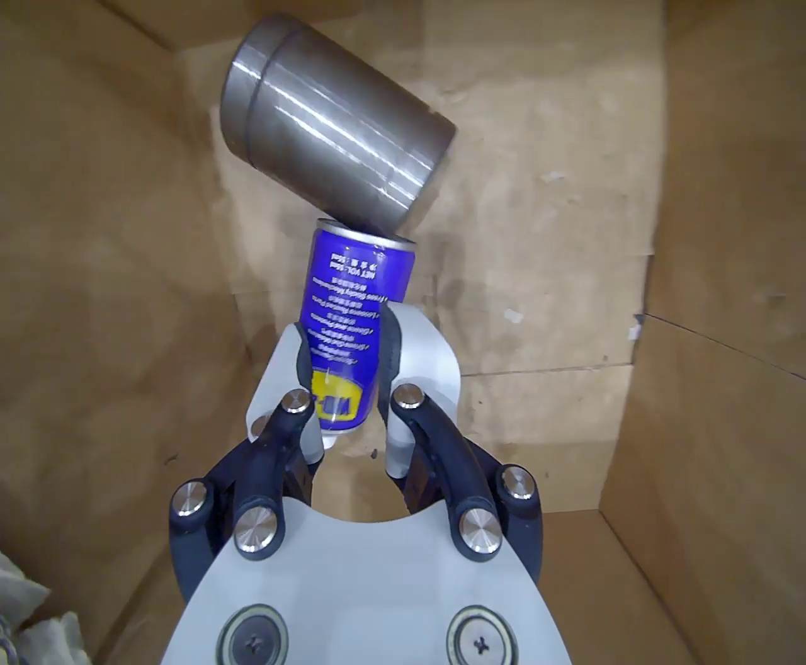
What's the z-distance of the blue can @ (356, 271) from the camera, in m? 0.109 m or so.
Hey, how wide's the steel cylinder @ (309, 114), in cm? Around 4.8 cm across.
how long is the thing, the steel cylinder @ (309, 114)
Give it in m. My estimate is 0.067 m.
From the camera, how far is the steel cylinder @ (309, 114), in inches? Its depth is about 3.6 in.
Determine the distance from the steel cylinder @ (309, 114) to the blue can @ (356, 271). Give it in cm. Approximately 5.0 cm.
